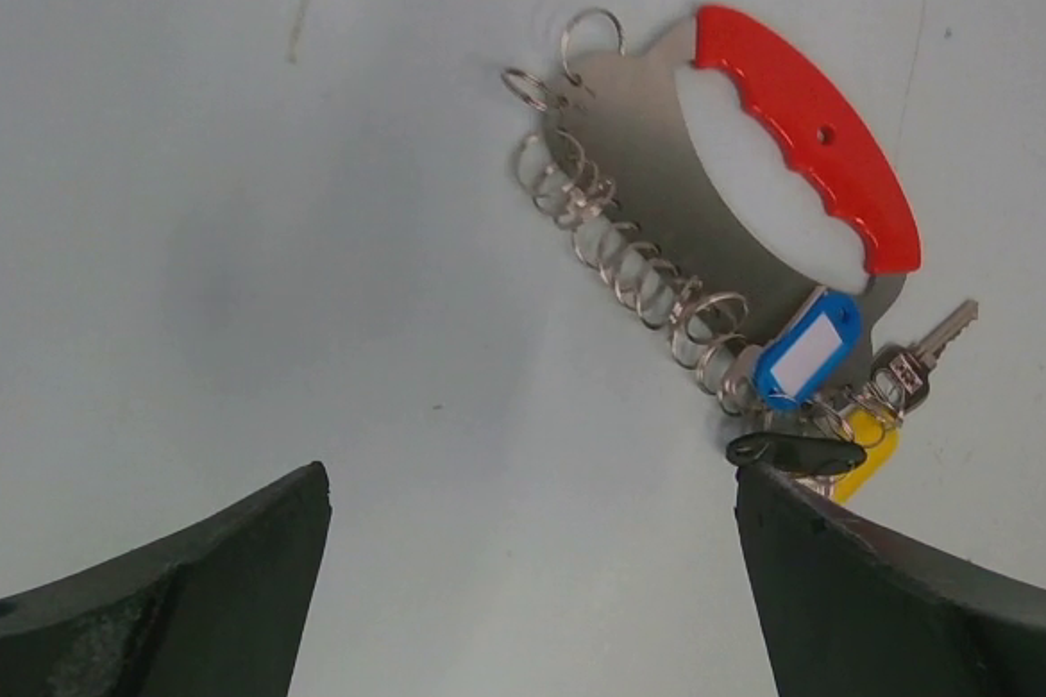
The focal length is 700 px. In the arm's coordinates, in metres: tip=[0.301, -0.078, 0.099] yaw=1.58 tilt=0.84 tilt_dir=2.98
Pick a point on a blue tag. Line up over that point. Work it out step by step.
Blue tag: pixel (800, 360)
Spot straight below the gripper: (485, 441)
Gap right in the picture ~ 0.106 m
Gap up in the picture ~ 0.026 m
Picture right, in the arm's axes = (cos(yaw), sin(yaw)) = (cos(1.58), sin(1.58)) = (-0.009, 1.000)
Picture up, in the arm's axes = (-sin(yaw), cos(yaw)) = (-1.000, -0.009)
Move = gap right * picture right + gap up * picture up = 0.106 * (-0.009, 1.000) + 0.026 * (-1.000, -0.009) = (-0.027, 0.106) m
New position = tip + move = (0.301, -0.078) + (-0.027, 0.106) = (0.274, 0.028) m
Distance to move = sqrt((-0.027)**2 + 0.106**2) = 0.109 m
Lined up already (within 0.02 m)? 0.109 >= 0.02, so no
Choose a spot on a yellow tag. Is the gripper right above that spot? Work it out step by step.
Yellow tag: pixel (878, 444)
Spot straight below the gripper: (485, 441)
Gap right in the picture ~ 0.136 m
Gap up in the picture ~ -0.003 m
Picture right, in the arm's axes = (cos(yaw), sin(yaw)) = (cos(1.58), sin(1.58)) = (-0.009, 1.000)
Picture up, in the arm's axes = (-sin(yaw), cos(yaw)) = (-1.000, -0.009)
Move = gap right * picture right + gap up * picture up = 0.136 * (-0.009, 1.000) + (-0.003) * (-1.000, -0.009) = (0.002, 0.136) m
New position = tip + move = (0.301, -0.078) + (0.002, 0.136) = (0.303, 0.058) m
Distance to move = sqrt(0.002**2 + 0.136**2) = 0.136 m
Lined up (within 0.02 m)? 0.136 >= 0.02, so no
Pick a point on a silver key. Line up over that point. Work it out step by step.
Silver key: pixel (902, 369)
Spot straight below the gripper: (485, 441)
Gap right in the picture ~ 0.150 m
Gap up in the picture ~ 0.023 m
Picture right, in the arm's axes = (cos(yaw), sin(yaw)) = (cos(1.58), sin(1.58)) = (-0.009, 1.000)
Picture up, in the arm's axes = (-sin(yaw), cos(yaw)) = (-1.000, -0.009)
Move = gap right * picture right + gap up * picture up = 0.150 * (-0.009, 1.000) + 0.023 * (-1.000, -0.009) = (-0.024, 0.150) m
New position = tip + move = (0.301, -0.078) + (-0.024, 0.150) = (0.277, 0.072) m
Distance to move = sqrt((-0.024)**2 + 0.150**2) = 0.152 m
Lined up already (within 0.02 m)? 0.152 >= 0.02, so no
